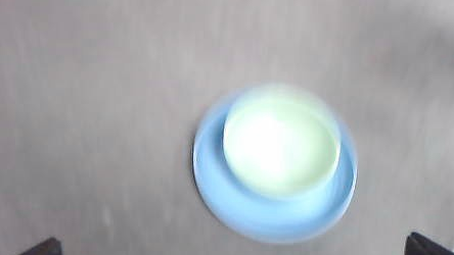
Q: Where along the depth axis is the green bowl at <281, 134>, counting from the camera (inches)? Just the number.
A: 23.8
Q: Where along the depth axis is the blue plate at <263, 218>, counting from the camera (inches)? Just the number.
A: 21.3
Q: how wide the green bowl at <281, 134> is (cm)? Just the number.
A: 14.2
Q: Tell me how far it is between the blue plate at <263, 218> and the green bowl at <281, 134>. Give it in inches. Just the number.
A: 4.8
